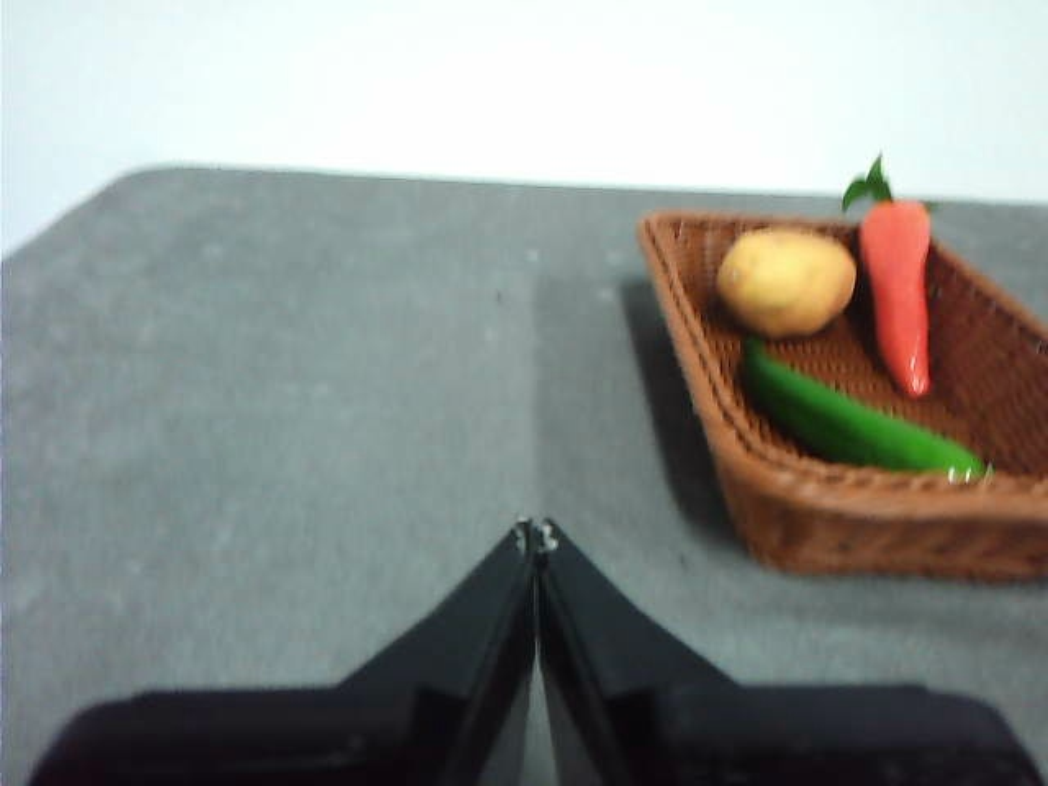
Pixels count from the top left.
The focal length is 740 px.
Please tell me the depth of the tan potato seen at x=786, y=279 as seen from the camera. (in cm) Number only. 42.1
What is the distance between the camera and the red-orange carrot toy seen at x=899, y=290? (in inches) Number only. 17.0
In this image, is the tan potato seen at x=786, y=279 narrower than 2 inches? No.
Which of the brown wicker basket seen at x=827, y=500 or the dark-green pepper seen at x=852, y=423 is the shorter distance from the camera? brown wicker basket
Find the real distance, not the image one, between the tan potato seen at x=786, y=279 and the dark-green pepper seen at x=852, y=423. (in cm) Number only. 11.7
